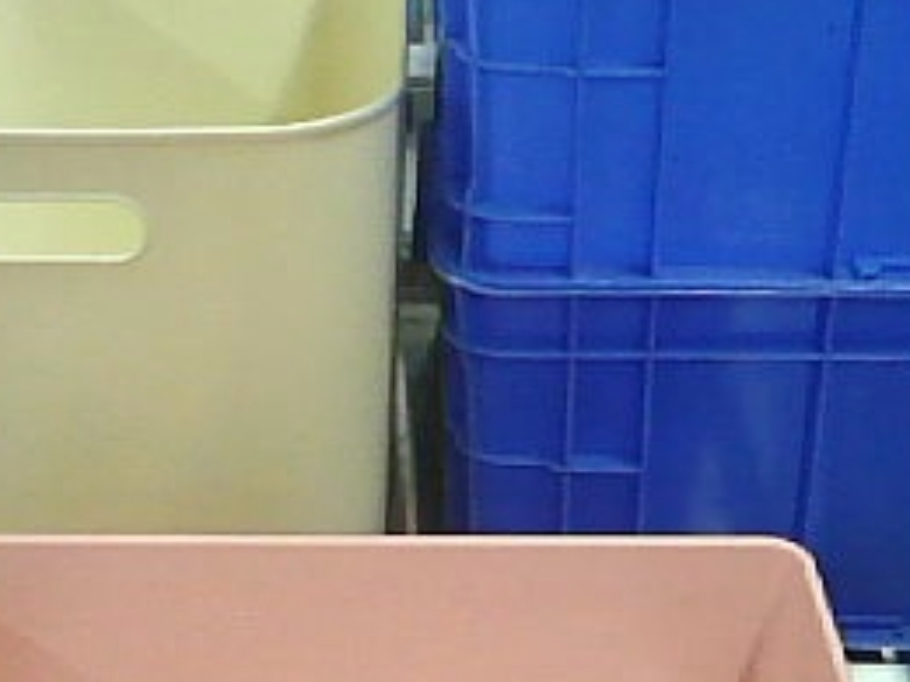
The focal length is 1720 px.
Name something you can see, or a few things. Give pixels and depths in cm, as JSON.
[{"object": "cream plastic basket", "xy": [36, 218], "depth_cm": 94.8}]
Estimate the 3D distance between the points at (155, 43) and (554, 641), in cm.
45.7
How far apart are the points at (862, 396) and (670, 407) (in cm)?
7.1
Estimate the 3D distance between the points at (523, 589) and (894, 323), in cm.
16.8
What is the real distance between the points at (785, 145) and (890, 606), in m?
0.20
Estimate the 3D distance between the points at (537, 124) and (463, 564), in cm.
15.4
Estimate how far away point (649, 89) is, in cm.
58.6
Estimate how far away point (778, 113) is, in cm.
59.1
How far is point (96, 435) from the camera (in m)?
0.62
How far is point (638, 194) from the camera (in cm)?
60.7
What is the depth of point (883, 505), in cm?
66.1
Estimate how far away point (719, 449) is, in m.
0.65
